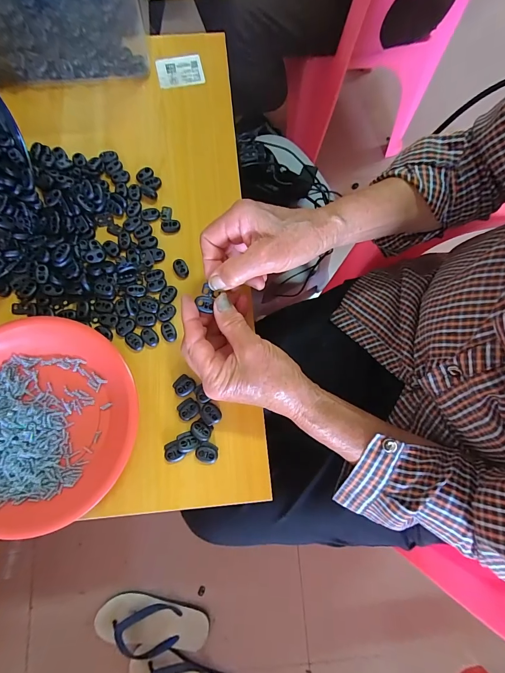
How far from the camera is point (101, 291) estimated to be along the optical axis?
0.350 metres

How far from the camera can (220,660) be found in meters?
0.677

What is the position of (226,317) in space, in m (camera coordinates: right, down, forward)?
(-0.024, -0.017, 0.299)

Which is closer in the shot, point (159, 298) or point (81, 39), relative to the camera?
point (159, 298)

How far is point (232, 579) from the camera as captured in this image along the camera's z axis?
72.6cm

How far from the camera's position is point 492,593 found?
0.347 metres

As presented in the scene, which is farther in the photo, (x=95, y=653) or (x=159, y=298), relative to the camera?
(x=95, y=653)

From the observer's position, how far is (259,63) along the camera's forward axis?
64.4cm

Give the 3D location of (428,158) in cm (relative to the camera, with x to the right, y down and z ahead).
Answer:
(17.3, -17.5, 32.8)

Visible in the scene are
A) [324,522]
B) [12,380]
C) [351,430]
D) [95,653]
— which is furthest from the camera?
[95,653]

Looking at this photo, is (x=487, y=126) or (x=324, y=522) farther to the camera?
(x=324, y=522)

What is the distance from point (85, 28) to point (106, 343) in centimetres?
42.0

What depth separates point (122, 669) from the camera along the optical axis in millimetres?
677

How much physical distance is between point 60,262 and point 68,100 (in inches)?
9.43

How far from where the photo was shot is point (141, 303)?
0.355 meters

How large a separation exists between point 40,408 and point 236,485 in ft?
0.686

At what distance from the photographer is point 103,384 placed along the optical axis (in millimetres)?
334

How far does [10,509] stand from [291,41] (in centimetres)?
84.1

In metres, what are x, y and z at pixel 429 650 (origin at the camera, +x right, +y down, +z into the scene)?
(0.387, 0.688, 0.716)

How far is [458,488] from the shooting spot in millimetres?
294

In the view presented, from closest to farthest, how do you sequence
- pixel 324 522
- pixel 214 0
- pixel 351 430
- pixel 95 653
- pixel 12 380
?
pixel 351 430
pixel 12 380
pixel 324 522
pixel 214 0
pixel 95 653

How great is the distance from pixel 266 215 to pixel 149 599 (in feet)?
2.695

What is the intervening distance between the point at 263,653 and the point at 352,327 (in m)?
0.741
